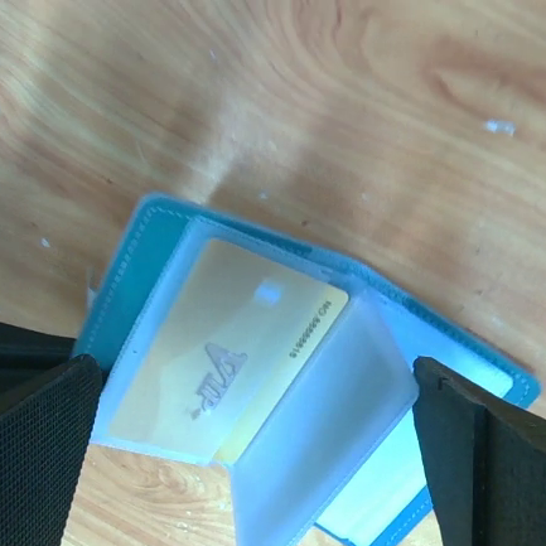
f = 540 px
How far are the gripper fingertips from the pale card @ (x=378, y=498)? [cm] No need to be exact. Return JSON. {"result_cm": 10}
How far off is the yellowish credit card @ (x=233, y=353) from the hand's fingertips? [cm] No need to be exact. Return JSON. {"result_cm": 4}
